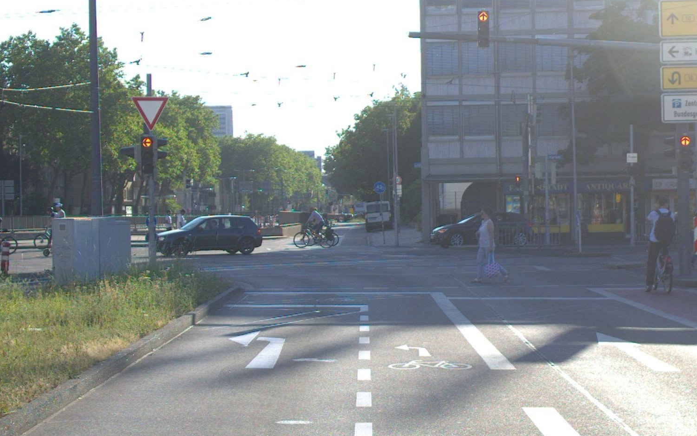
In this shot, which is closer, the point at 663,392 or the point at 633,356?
the point at 663,392

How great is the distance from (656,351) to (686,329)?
11.7 feet

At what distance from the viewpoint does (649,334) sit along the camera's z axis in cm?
1969

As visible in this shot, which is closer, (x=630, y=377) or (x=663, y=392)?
(x=663, y=392)

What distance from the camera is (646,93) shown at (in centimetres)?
7686

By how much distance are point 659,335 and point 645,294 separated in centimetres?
908

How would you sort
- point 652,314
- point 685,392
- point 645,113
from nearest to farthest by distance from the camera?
1. point 685,392
2. point 652,314
3. point 645,113

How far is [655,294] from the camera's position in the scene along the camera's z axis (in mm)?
28731

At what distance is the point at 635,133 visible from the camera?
72.8 meters

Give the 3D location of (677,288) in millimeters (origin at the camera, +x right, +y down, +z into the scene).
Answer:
(6287, 1342, 30362)

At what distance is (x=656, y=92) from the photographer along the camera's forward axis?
236 feet

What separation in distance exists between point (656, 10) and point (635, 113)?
15.3 feet

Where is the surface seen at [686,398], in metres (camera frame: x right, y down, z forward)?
(2.83, 1.50, 13.33)

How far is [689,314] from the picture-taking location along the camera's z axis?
24.0 meters

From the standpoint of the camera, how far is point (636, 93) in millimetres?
76900

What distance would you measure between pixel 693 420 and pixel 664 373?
3.15 meters

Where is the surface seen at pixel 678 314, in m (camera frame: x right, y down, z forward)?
(4.94, 1.43, 23.81)

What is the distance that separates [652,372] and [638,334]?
483cm

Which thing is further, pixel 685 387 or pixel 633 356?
pixel 633 356

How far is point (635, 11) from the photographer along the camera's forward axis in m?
70.7

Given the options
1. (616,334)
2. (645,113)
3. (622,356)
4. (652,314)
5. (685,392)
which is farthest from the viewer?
(645,113)

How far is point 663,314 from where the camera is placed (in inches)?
925

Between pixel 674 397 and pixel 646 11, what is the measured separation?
65.5 m
